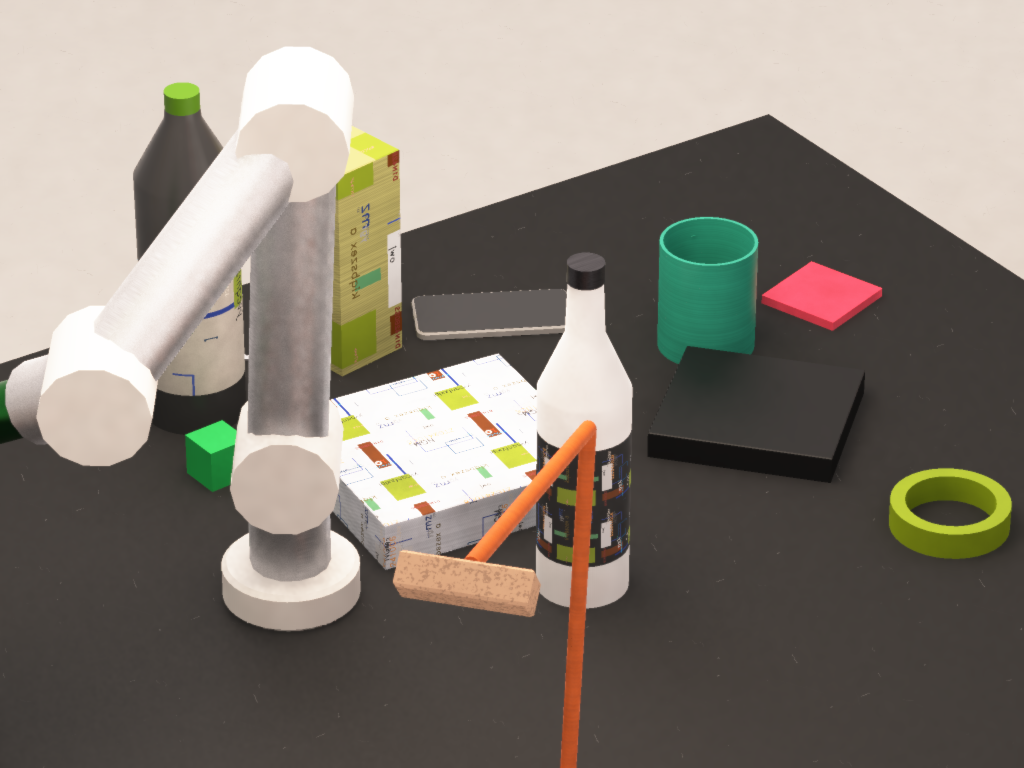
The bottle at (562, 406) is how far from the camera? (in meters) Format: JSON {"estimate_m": 3.31}
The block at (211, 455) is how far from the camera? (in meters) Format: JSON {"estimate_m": 3.54}
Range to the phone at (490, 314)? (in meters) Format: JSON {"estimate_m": 3.79}
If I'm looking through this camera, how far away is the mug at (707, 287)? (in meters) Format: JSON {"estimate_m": 3.68}
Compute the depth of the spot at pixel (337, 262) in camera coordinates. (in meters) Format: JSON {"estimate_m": 3.65}
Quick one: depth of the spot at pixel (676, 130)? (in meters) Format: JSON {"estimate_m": 5.72}
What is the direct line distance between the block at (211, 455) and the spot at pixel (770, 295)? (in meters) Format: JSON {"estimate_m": 0.58}
